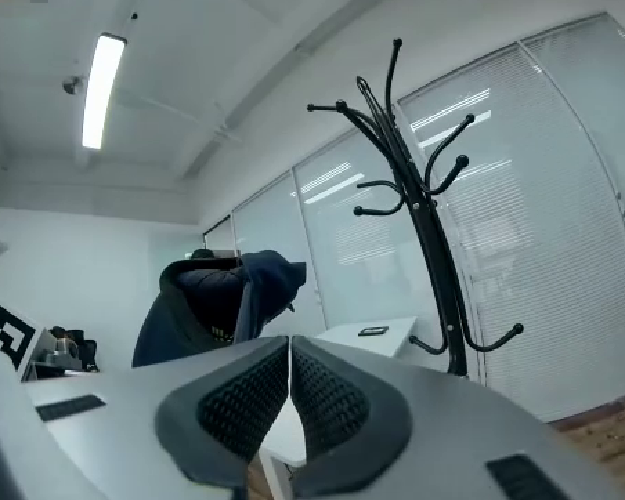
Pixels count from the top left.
Where along the depth axis is the rack @ (429, 250), counting from the camera, in m? Roughly is fine. Digits only. 0.4
Which is further into the scene, the spot at (260, 86) or the cap @ (212, 305)? spot at (260, 86)
Figure out the depth difference between the spot at (198, 167) and the closer spot at (343, 370)
Measure in m. Roughly is fine. Digits only. 2.9
